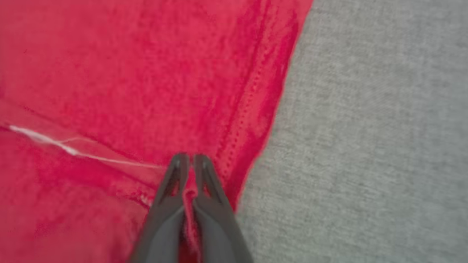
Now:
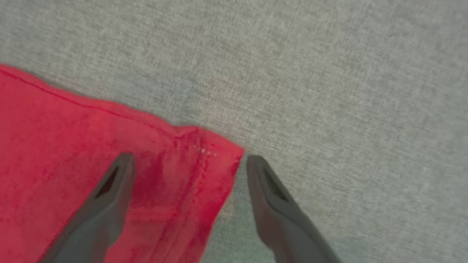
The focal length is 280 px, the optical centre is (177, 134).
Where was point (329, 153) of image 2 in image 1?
[439, 18]
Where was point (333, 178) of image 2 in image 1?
[453, 39]
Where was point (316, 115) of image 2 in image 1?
out of view
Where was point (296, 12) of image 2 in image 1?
out of view
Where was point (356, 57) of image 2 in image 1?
out of view
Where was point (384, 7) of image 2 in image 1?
out of view
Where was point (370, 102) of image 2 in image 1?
out of view
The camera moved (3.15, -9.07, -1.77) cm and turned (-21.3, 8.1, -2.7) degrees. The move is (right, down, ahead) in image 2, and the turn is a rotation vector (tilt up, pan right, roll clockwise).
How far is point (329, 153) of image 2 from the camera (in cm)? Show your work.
In image 1: (439, 18)
Lens distortion: too large to triangulate
Estimated depth ≈ 11.8 cm
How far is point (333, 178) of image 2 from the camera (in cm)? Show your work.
In image 1: (453, 39)
Lens distortion: too large to triangulate
Estimated depth ≈ 11.8 cm
